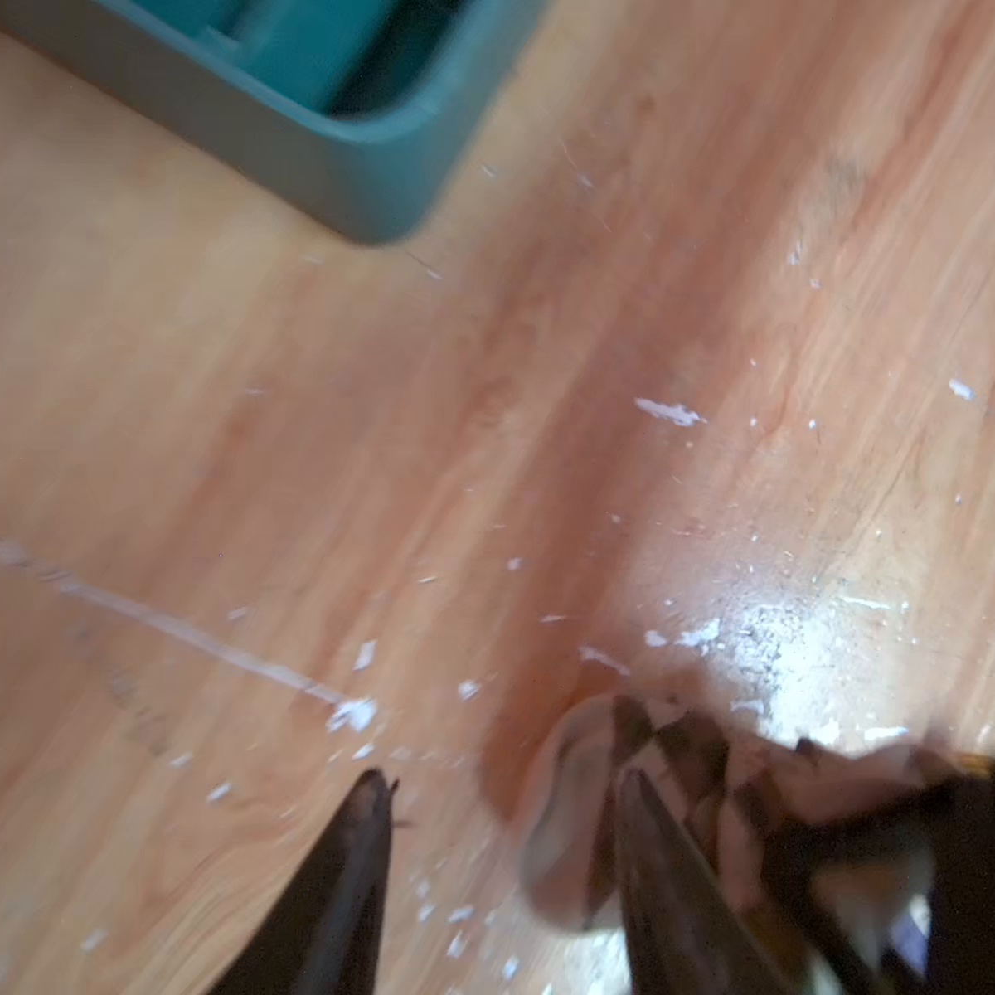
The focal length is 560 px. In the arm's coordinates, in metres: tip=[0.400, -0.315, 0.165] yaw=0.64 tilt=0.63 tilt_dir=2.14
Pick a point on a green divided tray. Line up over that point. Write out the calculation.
Green divided tray: at (244, 88)
Going straight down, the gripper lands at: (473, 673)
Offset right in the picture ≈ -0.068 m
Offset up in the picture ≈ 0.164 m
Picture right, in the arm's axes = (cos(yaw), sin(yaw)) = (cos(0.64), sin(0.64)) = (0.802, 0.597)
Picture up, in the arm's axes = (-sin(yaw), cos(yaw)) = (-0.597, 0.802)
Move = offset right × picture right + offset up × picture up = -0.068 × (0.802, 0.597) + 0.164 × (-0.597, 0.802) = (-0.152, 0.091) m
Goal = tip + move = (0.400, -0.315) + (-0.152, 0.091) = (0.248, -0.224) m
Length of the move = √((-0.152)² + 0.091²) = 0.177 m
Lined up before moving (within 0.02 m)? 0.177 ≥ 0.02, so no
